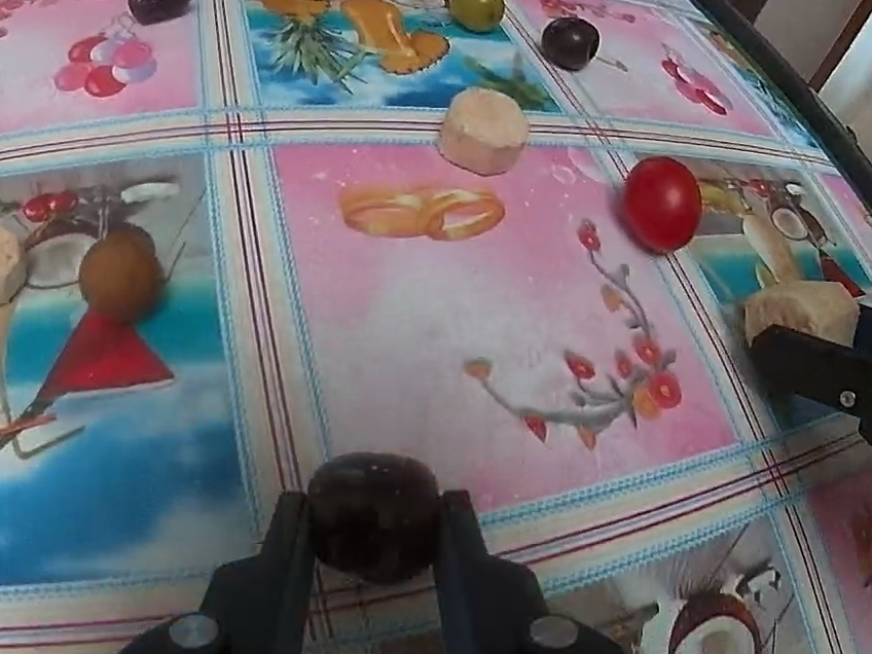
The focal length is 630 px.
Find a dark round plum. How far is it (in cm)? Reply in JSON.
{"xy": [373, 514], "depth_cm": 10.9}
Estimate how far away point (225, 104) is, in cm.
20.6
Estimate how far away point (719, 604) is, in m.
0.142
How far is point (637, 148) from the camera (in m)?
0.239
